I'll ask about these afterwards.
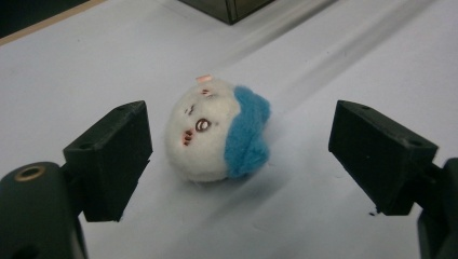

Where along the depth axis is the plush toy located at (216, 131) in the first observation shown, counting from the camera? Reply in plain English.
Along the camera's viewing axis, the plush toy located at (216, 131) in the first observation shown is 4.5 inches out.
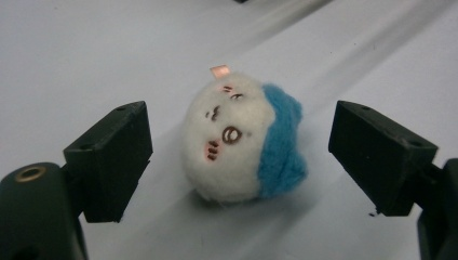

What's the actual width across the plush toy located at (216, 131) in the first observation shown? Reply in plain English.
The estimated width of the plush toy located at (216, 131) in the first observation shown is 2.0 inches.
